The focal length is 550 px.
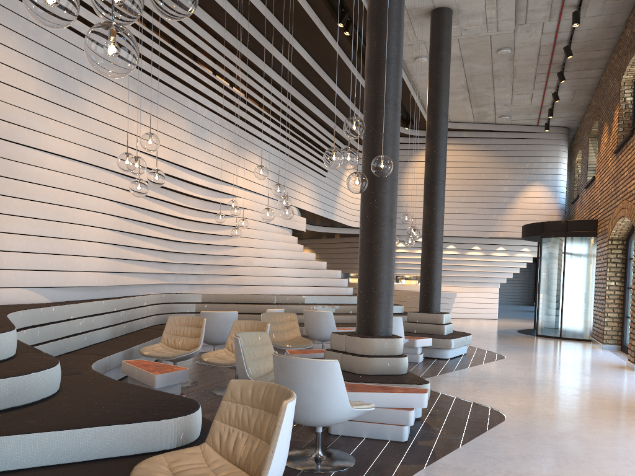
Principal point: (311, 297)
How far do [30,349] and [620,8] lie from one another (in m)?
10.8

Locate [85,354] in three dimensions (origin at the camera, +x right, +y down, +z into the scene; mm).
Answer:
(-2442, 619, 5928)

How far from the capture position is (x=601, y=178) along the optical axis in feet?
39.7

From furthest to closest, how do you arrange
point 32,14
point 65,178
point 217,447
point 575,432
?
point 65,178 > point 575,432 > point 217,447 > point 32,14

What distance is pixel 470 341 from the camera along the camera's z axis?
9573 millimetres

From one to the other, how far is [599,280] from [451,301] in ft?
20.1

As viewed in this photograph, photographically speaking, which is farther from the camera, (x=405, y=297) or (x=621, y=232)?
(x=405, y=297)

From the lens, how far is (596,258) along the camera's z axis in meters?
12.2

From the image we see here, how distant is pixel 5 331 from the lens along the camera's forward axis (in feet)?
10.5

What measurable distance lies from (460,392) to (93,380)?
4.19 m

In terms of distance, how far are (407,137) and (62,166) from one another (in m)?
13.1

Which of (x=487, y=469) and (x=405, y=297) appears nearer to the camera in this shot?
(x=487, y=469)

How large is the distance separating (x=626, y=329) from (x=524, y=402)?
6.21m

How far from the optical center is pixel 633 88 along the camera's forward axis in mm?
10397

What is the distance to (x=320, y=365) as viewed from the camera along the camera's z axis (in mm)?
3495

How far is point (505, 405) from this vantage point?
571 centimetres

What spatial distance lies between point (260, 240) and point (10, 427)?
8339 millimetres

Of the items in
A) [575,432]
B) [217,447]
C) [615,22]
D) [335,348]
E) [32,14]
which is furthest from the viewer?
[615,22]

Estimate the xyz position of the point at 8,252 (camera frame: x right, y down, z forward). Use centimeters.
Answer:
(-299, -44, 540)

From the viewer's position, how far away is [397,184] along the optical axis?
5.53 metres

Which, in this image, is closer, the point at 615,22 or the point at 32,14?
the point at 32,14

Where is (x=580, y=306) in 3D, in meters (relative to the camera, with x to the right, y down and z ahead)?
(6.17, 0.21, 12.52)

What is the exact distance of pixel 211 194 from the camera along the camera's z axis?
30.5 ft
